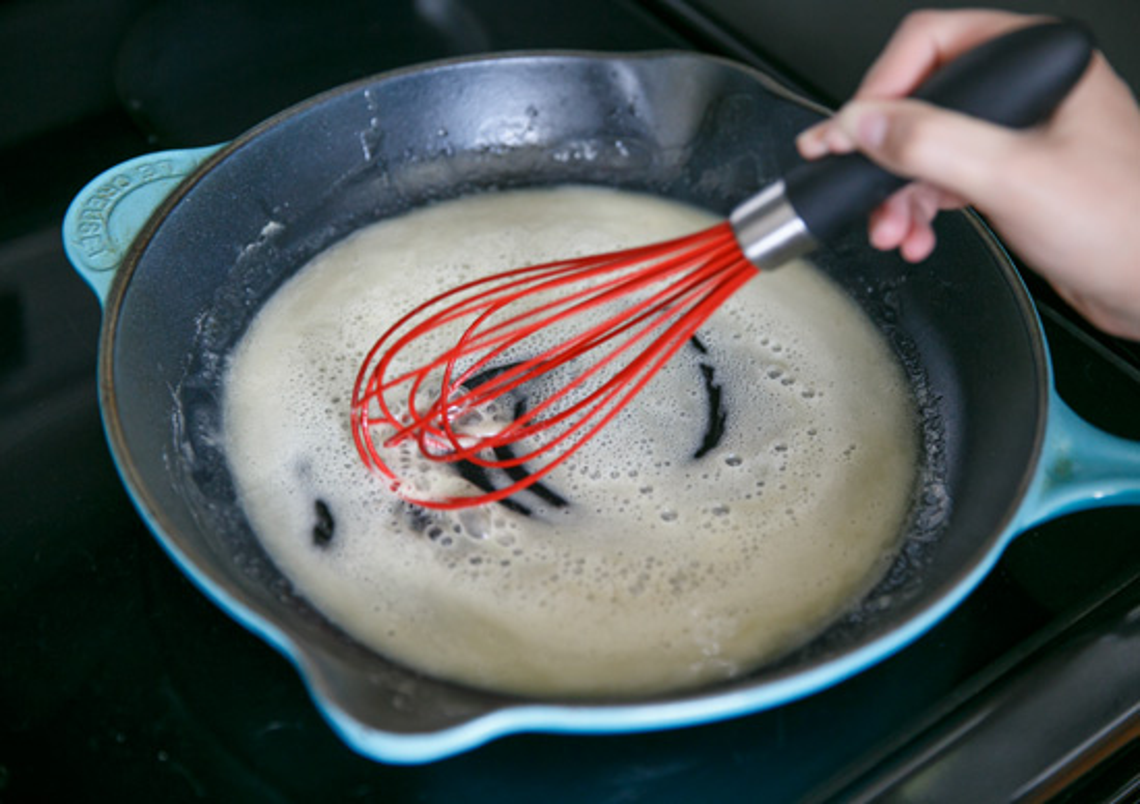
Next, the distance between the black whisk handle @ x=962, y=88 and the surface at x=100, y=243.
25.2 cm

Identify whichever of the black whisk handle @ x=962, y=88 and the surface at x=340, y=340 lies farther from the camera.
the surface at x=340, y=340

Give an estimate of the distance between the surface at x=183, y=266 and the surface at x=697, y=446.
16.5 cm

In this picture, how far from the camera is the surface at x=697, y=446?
49.9 cm

